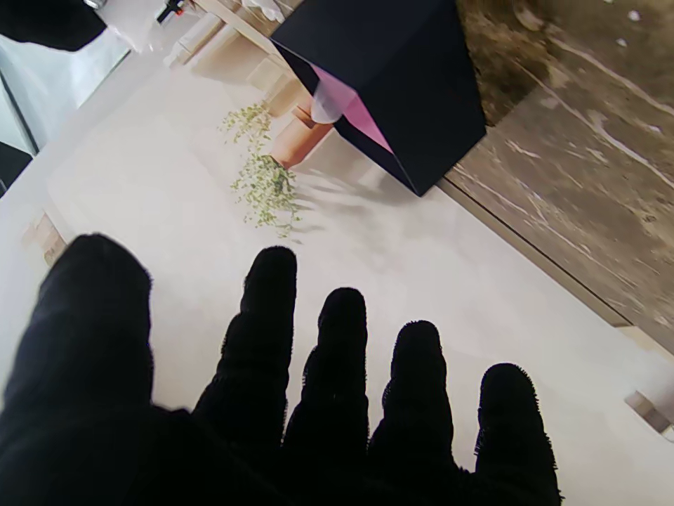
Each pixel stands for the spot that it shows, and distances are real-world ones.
The point at (448, 362) from the point at (567, 221), distance?
10.9 inches
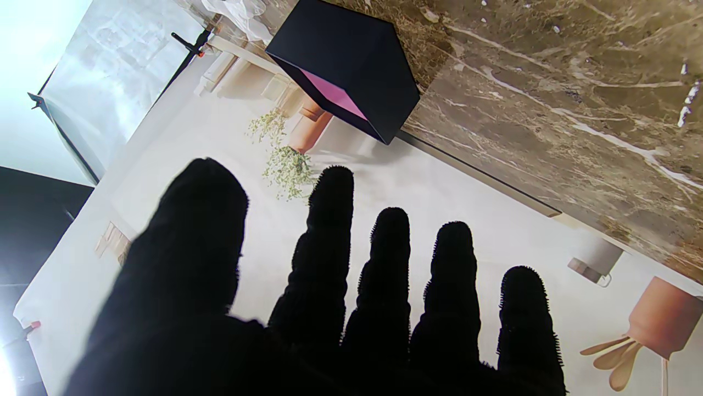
The point at (602, 102) from the point at (105, 146), distance?
90.8 inches
